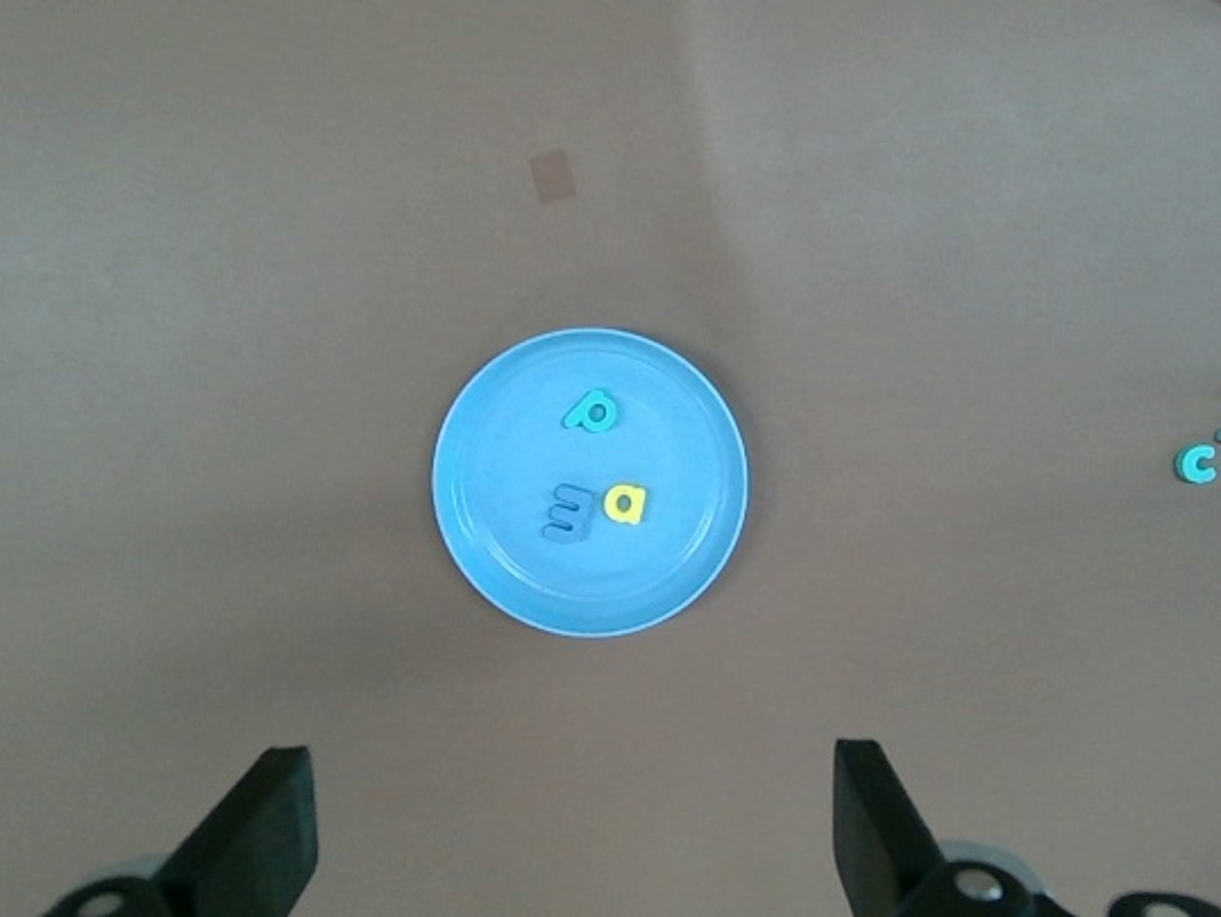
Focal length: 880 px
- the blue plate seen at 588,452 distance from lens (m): 0.567
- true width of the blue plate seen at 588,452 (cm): 19.7
